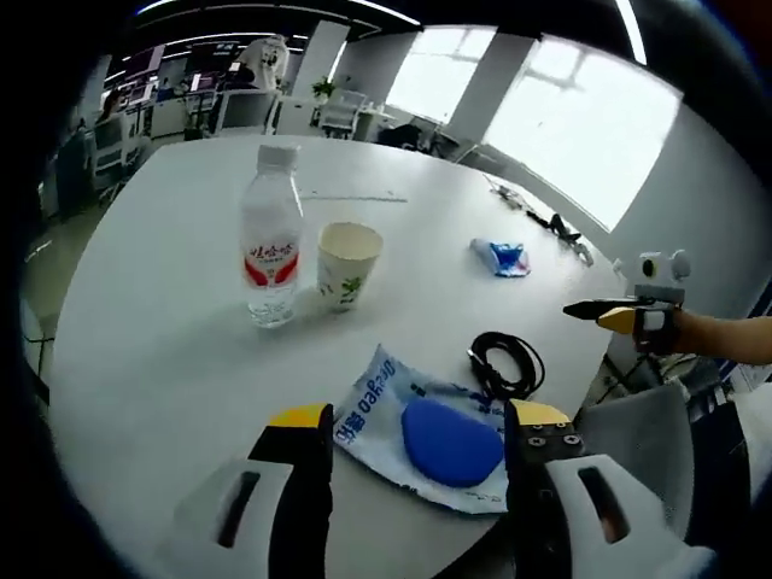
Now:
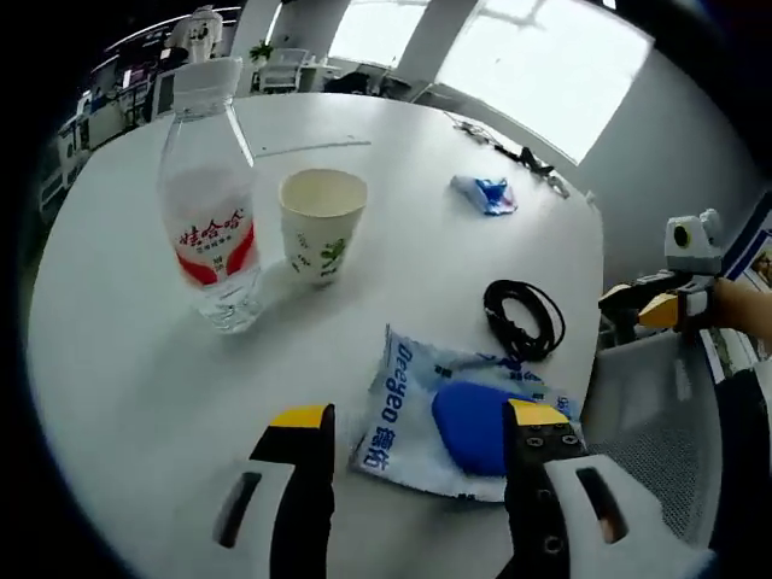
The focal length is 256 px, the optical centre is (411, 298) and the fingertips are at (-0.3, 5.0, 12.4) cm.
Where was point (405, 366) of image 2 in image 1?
[387, 377]
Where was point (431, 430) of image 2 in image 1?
[397, 431]
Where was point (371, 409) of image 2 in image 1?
[350, 398]
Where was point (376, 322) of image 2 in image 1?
[375, 344]
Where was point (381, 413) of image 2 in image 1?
[358, 402]
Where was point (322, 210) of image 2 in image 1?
[347, 254]
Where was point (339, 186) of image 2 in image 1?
[362, 238]
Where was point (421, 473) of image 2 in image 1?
[379, 459]
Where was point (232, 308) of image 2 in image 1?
[270, 308]
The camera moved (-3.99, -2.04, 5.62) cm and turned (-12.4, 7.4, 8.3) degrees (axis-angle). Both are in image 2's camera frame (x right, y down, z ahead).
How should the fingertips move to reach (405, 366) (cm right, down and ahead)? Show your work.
In image 1: (387, 377)
Lens distortion: small
With the camera's turn undone = (387, 377) rotated by (12.4, -7.4, -8.3) degrees = (362, 325)
Shift in x = 362 - 405 = -43 px
Pixels from centre = 362 - 411 = -49 px
Depth = (focal length * move right - pixels from centre * move ahead) / shift = (256 * (-3.99) - (-49) * 5.62) / (-43) = (-1021.44 - (-275.38)) / (-43) = -746.06 / (-43) = 17.4 cm
Right of the camera = (x - centre x) * depth / focal length = (405 - 411) * 17.4 / 256 = -0.4 cm
Down from the camera = (y - centre y) * depth / focal length = (366 - 298) * 17.4 / 256 = 4.6 cm
Offset = (right, down, depth) - fingertips = (-0.4, 4.6, 17.4) - (-0.3, 5.0, 12.4) = (-0.1, -0.4, 5.0) cm
Between the fingers? no
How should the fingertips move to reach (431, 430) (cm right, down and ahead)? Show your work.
In image 1: (397, 431)
Lens distortion: small
With the camera's turn undone = (397, 431) rotated by (12.4, -7.4, -8.3) degrees = (380, 371)
Shift in y = 371 - 430 = -59 px
Pixels from centre = 371 - 298 = 73 px
Depth = (focal length * move down - pixels from centre * move ahead) / shift = (256 * (-2.04) - 73 * 5.62) / (-59) = (-522.24 - 410.26) / (-59) = -932.5 / (-59) = 15.8 cm
Right of the camera: about 1.4 cm
Down from the camera: about 9.0 cm
Offset = (right, down, depth) - fingertips = (1.4, 9.0, 15.8) - (-0.3, 5.0, 12.4) = (1.7, 4.0, 3.4) cm
Between the fingers? no
